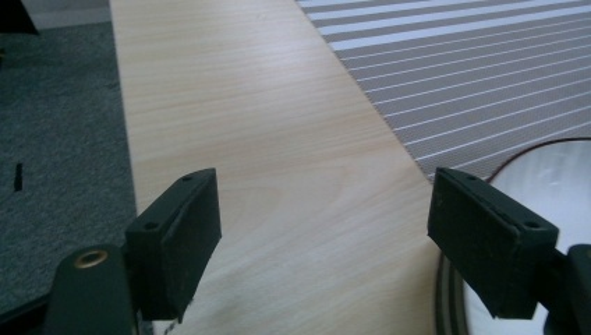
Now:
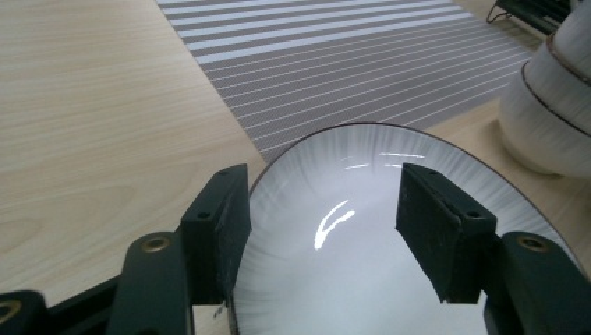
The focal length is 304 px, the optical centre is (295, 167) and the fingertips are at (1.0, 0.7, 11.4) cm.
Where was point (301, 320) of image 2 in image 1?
out of view
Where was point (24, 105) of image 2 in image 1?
[165, 87]
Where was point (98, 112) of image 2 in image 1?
[235, 98]
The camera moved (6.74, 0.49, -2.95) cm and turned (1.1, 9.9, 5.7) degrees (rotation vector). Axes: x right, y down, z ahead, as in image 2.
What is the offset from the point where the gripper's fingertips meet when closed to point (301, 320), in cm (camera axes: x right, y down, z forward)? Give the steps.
Match in image 1: out of view, so can't triangulate
Estimated depth ≈ 15.2 cm
Right of the camera = (x - centre x) · depth / focal length = (301 - 295) · 15.2 / 304 = 0.3 cm
Down from the camera = (y - centre y) · depth / focal length = (320 - 167) · 15.2 / 304 = 7.6 cm
From the fingertips = (right, down, depth) - fingertips = (0.3, 7.6, 15.2) - (1.0, 0.7, 11.4) = (-0.7, 6.9, 3.8) cm
Between the fingers? no
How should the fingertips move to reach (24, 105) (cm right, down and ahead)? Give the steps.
Match in image 1: (165, 87)
Lens distortion: small
With the camera's turn undone = (165, 87) rotated by (-1.1, -9.9, -5.7) degrees = (90, 103)
Disparity in x = 90 - 24 = 66 px
Pixels from centre = 90 - 295 = -205 px
Depth = (focal length · move right - pixels from centre · move ahead) / disparity = (304 · 6.74 - (-205) · (-2.95)) / 66 = (2048.96 - 604.75) / 66 = 1444.21 / 66 = 21.9 cm
Right of the camera ≈ -19.8 cm
Down from the camera ≈ -4.5 cm
From the fingertips = (right, down, depth) - fingertips = (-19.8, -4.5, 21.9) - (1.0, 0.7, 11.4) = (-20.8, -5.2, 10.5) cm
Between the fingers? no
